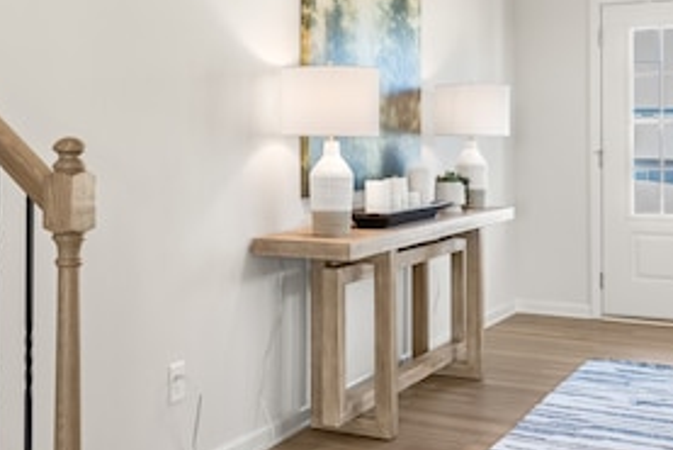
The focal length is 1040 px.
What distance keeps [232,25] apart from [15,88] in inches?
44.3

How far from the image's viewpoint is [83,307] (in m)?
2.95

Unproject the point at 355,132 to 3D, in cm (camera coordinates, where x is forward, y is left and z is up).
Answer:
(393, -7, 35)

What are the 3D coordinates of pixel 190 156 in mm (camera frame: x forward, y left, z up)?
(3423, 485, 226)

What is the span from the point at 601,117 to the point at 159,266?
4.25 m

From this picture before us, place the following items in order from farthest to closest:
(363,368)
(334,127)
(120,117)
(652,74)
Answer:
(652,74) → (363,368) → (334,127) → (120,117)

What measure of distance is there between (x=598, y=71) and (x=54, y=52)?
468 centimetres

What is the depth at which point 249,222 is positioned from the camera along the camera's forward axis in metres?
3.81

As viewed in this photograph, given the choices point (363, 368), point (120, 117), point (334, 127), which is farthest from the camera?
point (363, 368)

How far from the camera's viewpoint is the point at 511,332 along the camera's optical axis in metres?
6.39

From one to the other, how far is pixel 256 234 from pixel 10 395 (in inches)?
52.1

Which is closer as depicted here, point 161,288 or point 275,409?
point 161,288

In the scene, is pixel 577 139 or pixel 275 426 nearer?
pixel 275 426

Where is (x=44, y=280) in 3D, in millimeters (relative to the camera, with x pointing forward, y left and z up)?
(2848, 808, -155)

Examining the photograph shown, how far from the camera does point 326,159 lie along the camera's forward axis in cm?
393

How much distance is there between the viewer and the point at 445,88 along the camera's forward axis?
5.35 m

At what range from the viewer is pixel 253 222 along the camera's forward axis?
3.84m

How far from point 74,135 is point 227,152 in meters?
0.83

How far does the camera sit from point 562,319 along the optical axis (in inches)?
269

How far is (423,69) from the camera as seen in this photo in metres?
5.41

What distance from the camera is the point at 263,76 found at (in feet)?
12.7

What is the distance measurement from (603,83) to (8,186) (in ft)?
15.9

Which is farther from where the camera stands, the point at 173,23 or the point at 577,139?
the point at 577,139
